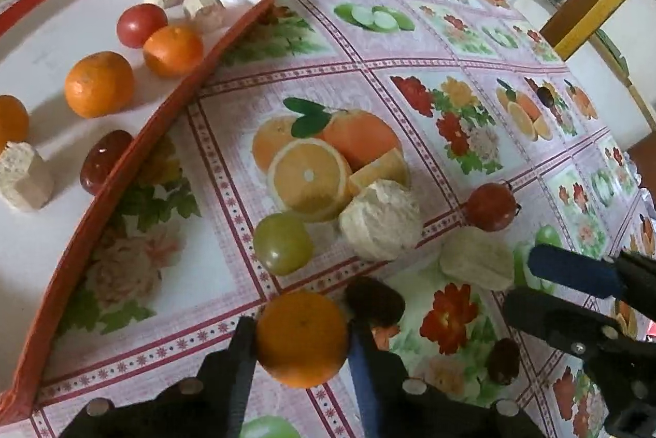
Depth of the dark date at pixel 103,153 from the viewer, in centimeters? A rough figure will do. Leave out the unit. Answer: 11
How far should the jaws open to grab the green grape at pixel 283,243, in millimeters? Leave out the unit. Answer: 23
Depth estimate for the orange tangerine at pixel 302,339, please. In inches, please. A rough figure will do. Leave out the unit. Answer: 4
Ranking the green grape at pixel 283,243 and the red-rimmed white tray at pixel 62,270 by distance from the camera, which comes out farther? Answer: green grape
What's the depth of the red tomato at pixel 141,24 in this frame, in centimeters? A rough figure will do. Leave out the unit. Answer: 13
